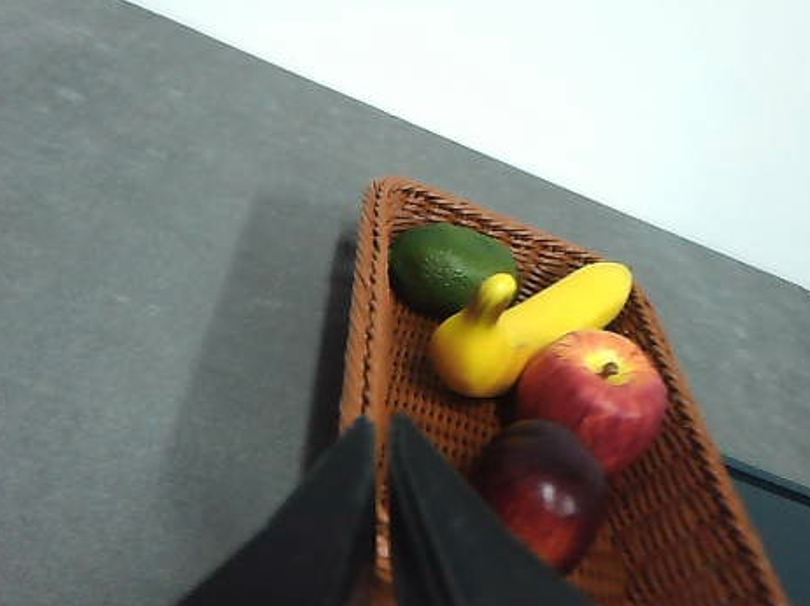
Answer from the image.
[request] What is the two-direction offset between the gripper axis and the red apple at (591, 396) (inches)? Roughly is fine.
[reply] Right by 4 in and down by 5 in.
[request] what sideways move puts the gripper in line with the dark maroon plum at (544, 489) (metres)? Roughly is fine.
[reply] Right by 0.06 m.
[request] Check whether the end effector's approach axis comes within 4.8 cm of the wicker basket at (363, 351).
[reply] No.
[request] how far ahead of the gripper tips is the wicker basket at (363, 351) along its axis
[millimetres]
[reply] 199 mm.
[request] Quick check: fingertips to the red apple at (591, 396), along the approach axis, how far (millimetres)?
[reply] 223 mm.
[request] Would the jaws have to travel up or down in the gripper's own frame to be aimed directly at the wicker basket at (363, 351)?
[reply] Down.
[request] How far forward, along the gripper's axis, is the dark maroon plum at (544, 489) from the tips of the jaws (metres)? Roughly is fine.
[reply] 0.16 m.
